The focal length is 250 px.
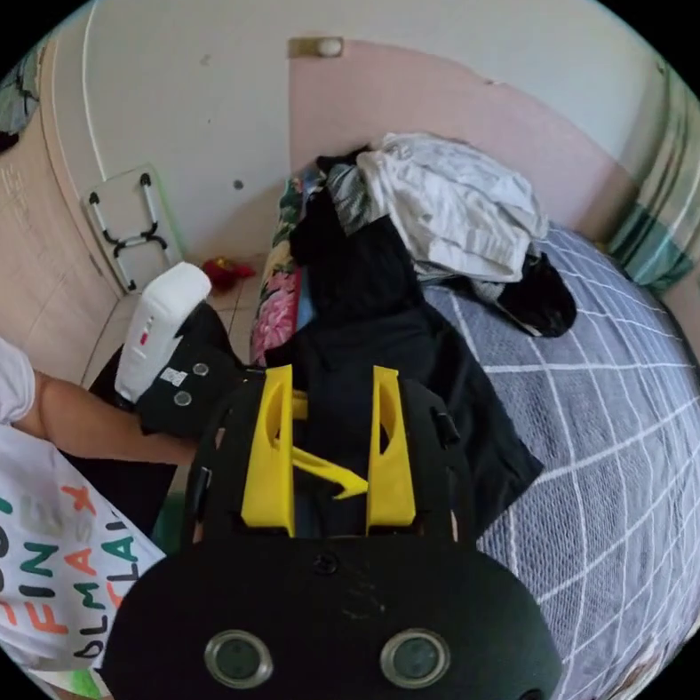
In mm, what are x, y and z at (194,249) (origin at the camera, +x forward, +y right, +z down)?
(1143, -824, -559)

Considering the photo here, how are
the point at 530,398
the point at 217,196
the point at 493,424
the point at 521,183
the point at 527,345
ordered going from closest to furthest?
the point at 493,424 < the point at 530,398 < the point at 527,345 < the point at 521,183 < the point at 217,196

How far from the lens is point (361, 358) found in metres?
0.346

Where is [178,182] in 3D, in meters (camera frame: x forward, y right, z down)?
(0.856, -0.778, -0.798)

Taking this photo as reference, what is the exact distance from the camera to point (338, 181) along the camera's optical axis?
426 millimetres

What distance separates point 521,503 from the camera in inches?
10.43

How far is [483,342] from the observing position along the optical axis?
42.0cm

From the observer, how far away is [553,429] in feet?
1.090

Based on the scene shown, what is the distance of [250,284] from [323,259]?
37.56 inches

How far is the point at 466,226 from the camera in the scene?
0.444m

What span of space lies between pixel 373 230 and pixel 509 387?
34.5 cm

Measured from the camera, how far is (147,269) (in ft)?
3.654

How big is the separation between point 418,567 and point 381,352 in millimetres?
322

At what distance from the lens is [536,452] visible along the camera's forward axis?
309mm

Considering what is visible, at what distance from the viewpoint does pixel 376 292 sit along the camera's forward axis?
402 millimetres

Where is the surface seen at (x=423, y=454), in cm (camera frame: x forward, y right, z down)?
(7.3, 2.4, 3.3)

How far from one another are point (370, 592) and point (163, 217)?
148.1 cm

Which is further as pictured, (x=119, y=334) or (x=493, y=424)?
(x=119, y=334)

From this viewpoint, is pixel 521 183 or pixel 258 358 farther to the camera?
pixel 521 183

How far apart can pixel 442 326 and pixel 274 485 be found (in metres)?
0.389

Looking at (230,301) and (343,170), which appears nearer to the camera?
(343,170)

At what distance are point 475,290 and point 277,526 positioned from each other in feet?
1.719

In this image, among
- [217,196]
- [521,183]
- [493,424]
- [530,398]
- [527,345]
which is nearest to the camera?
[493,424]
